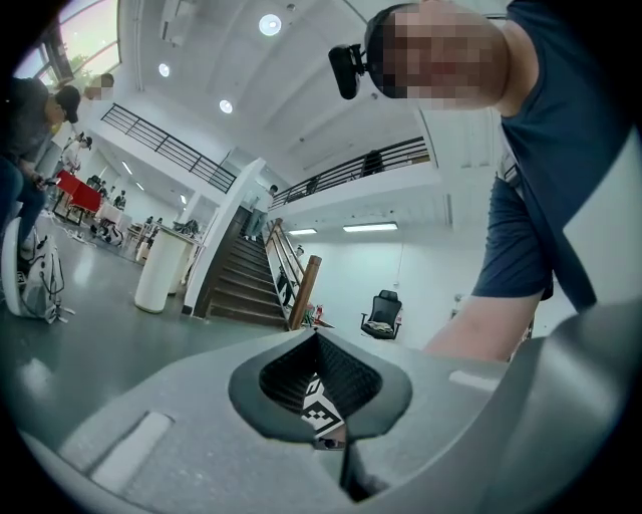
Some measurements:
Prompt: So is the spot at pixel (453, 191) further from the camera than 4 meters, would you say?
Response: No.

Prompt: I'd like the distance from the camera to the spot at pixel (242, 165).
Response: Roughly 591.5 centimeters.

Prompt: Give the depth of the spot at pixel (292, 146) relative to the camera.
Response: Roughly 550.4 centimeters.

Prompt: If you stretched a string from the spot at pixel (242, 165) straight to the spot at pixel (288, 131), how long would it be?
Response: Roughly 268.1 centimeters.

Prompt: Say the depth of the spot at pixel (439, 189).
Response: Roughly 161.9 centimeters.

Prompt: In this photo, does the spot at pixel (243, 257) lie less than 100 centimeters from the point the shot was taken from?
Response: No.

